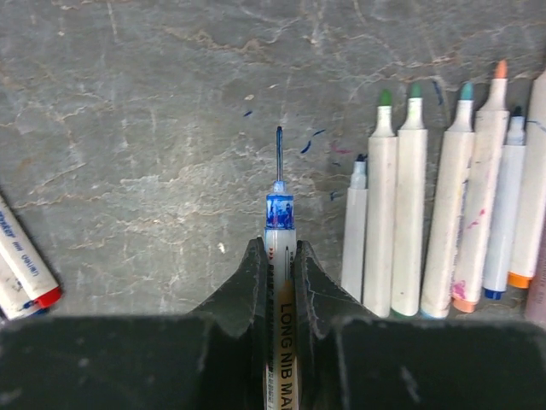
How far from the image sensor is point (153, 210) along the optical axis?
189 mm

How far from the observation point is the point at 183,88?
0.17 meters

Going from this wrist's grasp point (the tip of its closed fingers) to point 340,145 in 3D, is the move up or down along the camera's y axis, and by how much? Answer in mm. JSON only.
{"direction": "up", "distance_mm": 45}

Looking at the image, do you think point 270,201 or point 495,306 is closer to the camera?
point 270,201

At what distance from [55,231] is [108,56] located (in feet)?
0.31

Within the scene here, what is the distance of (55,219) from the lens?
19.7cm

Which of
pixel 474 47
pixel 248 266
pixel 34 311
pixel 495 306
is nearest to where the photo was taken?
pixel 248 266

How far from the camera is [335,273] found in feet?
0.60

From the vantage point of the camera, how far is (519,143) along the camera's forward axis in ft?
0.51

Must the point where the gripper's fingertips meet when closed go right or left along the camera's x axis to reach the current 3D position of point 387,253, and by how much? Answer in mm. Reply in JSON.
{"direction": "right", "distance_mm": 49}

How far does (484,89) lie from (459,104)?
1.3 cm

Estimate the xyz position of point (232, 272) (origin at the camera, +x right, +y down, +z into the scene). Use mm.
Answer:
(-20, 34, 190)

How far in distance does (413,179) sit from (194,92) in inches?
4.27

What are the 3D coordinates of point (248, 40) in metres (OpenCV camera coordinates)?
(-0.011, -0.074, 0.167)

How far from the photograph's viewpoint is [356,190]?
0.565ft

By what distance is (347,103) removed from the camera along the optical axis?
0.17 meters

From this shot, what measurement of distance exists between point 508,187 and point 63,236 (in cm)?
22.0

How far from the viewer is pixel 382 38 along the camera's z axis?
0.16m

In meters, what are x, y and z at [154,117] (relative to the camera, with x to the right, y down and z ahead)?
(-0.057, -0.042, 0.180)

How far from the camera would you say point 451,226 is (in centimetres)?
16.3

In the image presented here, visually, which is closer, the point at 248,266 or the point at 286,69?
the point at 248,266

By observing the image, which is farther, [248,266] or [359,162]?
[359,162]

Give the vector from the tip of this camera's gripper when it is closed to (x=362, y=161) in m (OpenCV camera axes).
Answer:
(0.037, -0.038, 0.021)

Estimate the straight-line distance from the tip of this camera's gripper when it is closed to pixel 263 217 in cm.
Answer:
3.6

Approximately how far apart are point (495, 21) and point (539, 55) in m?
0.02

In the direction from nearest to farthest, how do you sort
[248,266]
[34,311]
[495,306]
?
[248,266] → [495,306] → [34,311]

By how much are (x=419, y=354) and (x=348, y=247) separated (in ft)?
0.49
